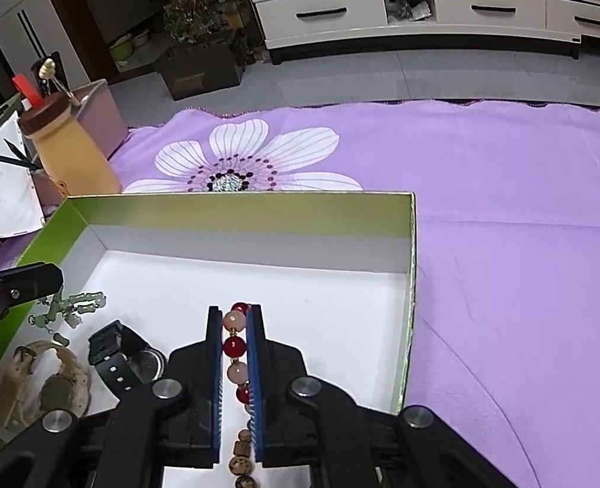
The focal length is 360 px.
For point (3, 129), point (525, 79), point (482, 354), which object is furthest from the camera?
point (525, 79)

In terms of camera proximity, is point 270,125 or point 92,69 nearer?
point 270,125

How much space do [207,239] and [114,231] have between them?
9.5cm

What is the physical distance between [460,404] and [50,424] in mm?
199

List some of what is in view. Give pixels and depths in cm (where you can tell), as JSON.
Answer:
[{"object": "purple cloth", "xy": [537, 313], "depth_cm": 20.4}, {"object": "brown wooden bead bracelet", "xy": [254, 484]}, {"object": "beige watch", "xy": [46, 383], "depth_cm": 20.7}, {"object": "black watch", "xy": [118, 354], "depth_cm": 16.8}]

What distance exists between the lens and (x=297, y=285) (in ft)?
0.838

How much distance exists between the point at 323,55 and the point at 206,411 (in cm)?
184.1

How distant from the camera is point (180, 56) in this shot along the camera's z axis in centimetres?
150.0

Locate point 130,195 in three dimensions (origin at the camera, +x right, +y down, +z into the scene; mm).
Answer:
(-124, -35, 244)

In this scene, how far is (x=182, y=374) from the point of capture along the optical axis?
89 mm

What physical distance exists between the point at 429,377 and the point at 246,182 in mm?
246

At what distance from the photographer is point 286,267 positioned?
0.265 metres

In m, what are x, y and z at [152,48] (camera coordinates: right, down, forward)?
(-1.240, -1.728, 2.659)

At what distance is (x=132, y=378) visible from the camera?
0.552 feet

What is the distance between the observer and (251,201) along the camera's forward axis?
0.222 m

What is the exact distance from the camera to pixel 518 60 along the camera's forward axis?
1345mm

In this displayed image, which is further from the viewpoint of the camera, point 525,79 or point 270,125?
point 525,79

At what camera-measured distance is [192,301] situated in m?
0.261
